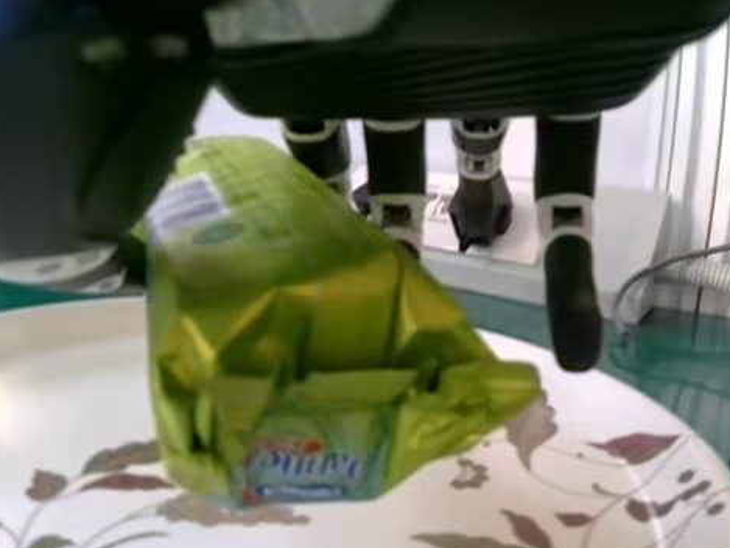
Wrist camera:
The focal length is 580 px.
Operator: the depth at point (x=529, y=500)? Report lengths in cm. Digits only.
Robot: 15.2
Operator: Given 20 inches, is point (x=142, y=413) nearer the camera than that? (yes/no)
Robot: Yes
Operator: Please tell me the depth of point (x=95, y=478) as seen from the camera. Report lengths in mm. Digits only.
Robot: 147
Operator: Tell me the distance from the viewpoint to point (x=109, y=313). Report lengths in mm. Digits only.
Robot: 274
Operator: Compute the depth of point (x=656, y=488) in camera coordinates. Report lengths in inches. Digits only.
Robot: 6.0
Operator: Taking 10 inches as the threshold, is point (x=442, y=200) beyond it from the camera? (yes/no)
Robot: Yes
